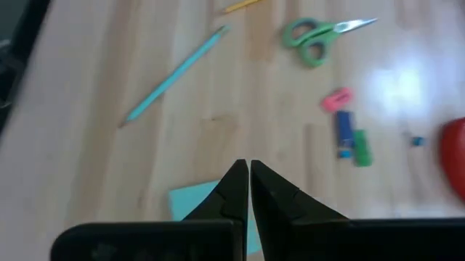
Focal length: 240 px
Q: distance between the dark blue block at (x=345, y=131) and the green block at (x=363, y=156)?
About 4.1 cm.

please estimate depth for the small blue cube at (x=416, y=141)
About 34.4 cm.

